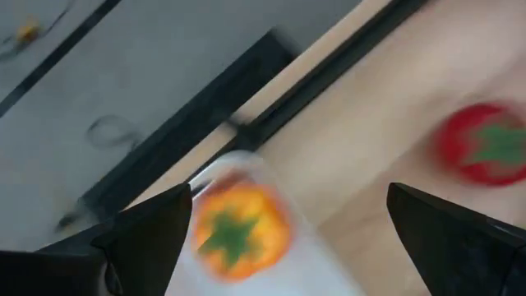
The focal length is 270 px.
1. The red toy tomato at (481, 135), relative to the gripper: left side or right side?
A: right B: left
A
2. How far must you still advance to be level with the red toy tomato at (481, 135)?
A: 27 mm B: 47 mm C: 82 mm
C
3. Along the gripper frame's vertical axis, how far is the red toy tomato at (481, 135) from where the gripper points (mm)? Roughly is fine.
2 mm up
